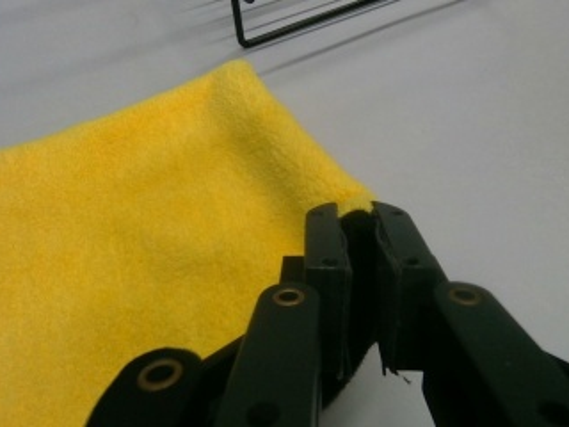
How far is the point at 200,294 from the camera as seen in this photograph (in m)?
0.13

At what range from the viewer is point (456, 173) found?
0.607 feet

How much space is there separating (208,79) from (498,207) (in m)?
0.16

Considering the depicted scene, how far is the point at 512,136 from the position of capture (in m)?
0.20

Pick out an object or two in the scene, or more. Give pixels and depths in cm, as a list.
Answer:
- cloth (116, 248): 15.1 cm

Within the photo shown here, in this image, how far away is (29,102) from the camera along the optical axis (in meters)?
0.21

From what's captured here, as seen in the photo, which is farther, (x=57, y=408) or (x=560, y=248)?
(x=560, y=248)

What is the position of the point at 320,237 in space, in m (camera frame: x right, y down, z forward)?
(0.008, 0.005, 0.084)

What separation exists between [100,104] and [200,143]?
0.07 metres

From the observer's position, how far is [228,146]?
0.17m

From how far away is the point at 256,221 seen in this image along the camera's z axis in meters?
0.15

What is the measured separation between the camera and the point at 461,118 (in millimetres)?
203

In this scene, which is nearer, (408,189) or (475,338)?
(475,338)

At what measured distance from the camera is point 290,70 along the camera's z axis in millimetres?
222

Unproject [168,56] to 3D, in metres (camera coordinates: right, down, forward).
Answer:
(-0.067, -0.091, 0.228)

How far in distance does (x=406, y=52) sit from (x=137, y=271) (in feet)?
0.64

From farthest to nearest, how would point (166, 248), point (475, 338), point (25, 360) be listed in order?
point (166, 248) → point (25, 360) → point (475, 338)

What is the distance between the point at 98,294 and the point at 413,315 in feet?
0.36
